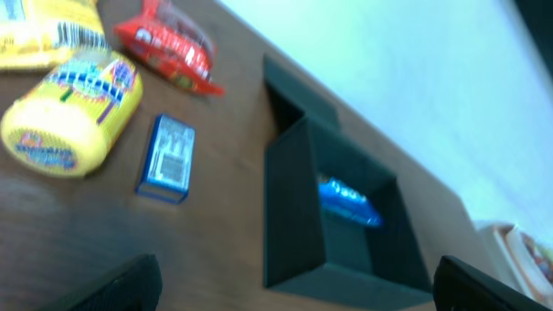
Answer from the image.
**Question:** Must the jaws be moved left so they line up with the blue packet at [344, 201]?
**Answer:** no

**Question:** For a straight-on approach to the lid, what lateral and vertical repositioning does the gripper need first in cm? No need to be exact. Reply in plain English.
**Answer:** Aiming the tool tip at the lid without moving forward requires 14 centimeters to the left and 1 centimeter up.

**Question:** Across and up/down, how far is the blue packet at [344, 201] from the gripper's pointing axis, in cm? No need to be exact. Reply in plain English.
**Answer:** In the end effector's frame, pointing the fingers straight at the blue packet at [344, 201] calls for a shift of 7 centimeters to the right and 15 centimeters down.

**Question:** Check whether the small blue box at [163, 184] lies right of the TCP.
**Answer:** no

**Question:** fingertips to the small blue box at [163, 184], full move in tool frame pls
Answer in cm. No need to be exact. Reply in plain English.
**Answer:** The fingertips will meet the small blue box at [163, 184] after a gripper-frame move of 10 centimeters to the left, 5 centimeters down and 13 centimeters forward.

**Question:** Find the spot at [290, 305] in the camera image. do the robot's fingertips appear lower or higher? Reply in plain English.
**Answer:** In the camera image, the robot's fingertips appear higher than the spot at [290, 305].

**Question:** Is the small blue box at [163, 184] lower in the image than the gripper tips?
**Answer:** No.

